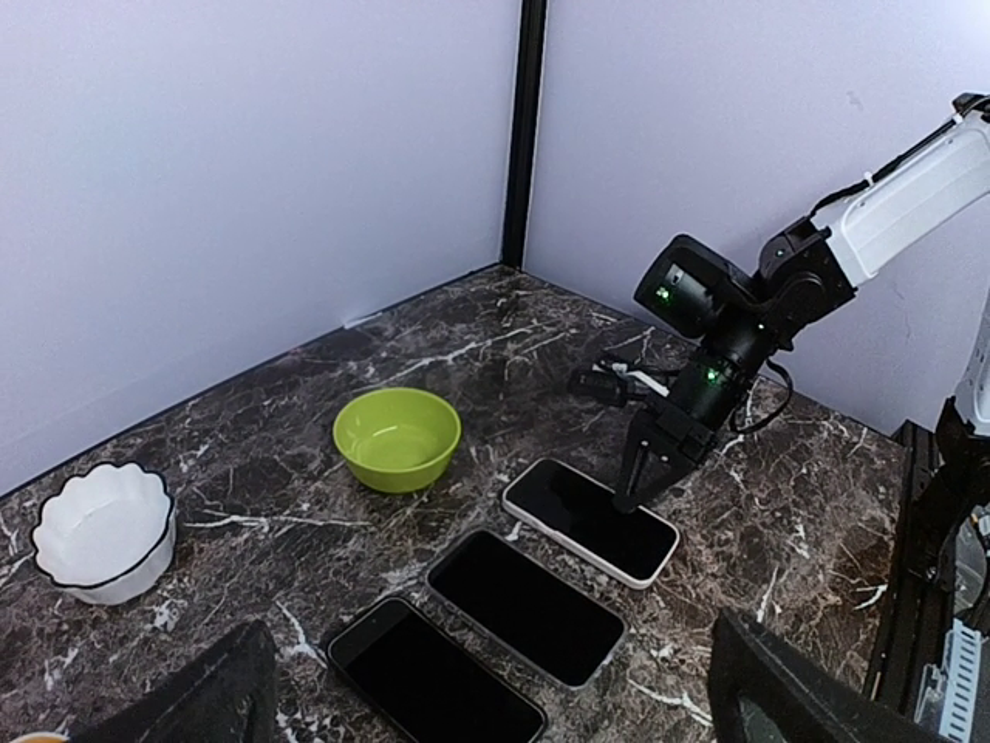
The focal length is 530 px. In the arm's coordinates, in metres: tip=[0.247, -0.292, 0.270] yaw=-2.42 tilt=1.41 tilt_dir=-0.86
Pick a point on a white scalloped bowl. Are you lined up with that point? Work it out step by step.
White scalloped bowl: pixel (104, 533)
Where the gripper would land if lowered vertically: below the picture
Error right in the picture ≈ -0.325 m
Error up in the picture ≈ 0.189 m
Picture right, in the arm's axes = (cos(yaw), sin(yaw)) = (cos(-2.42), sin(-2.42)) = (-0.751, -0.661)
Picture up, in the arm's axes = (-sin(yaw), cos(yaw)) = (0.661, -0.751)
Move = error right × picture right + error up × picture up = -0.325 × (-0.751, -0.661) + 0.189 × (0.661, -0.751) = (0.369, 0.073) m
Target = tip + move = (0.247, -0.292) + (0.369, 0.073) = (0.616, -0.219) m
Distance to move = √(0.369² + 0.073²) = 0.376 m
Lined up (within 0.02 m)? 0.376 ≥ 0.02, so no
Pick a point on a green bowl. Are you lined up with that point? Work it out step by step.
Green bowl: pixel (396, 434)
Where the gripper would land if lowered vertically: below the picture
Error right in the picture ≈ -0.072 m
Error up in the picture ≈ 0.346 m
Picture right, in the arm's axes = (cos(yaw), sin(yaw)) = (cos(-2.42), sin(-2.42)) = (-0.751, -0.661)
Picture up, in the arm's axes = (-sin(yaw), cos(yaw)) = (0.661, -0.751)
Move = error right × picture right + error up × picture up = -0.072 × (-0.751, -0.661) + 0.346 × (0.661, -0.751) = (0.283, -0.212) m
Target = tip + move = (0.247, -0.292) + (0.283, -0.212) = (0.530, -0.504) m
Distance to move = √(0.283² + (-0.212)²) = 0.354 m
Lined up (within 0.02 m)? 0.354 ≥ 0.02, so no
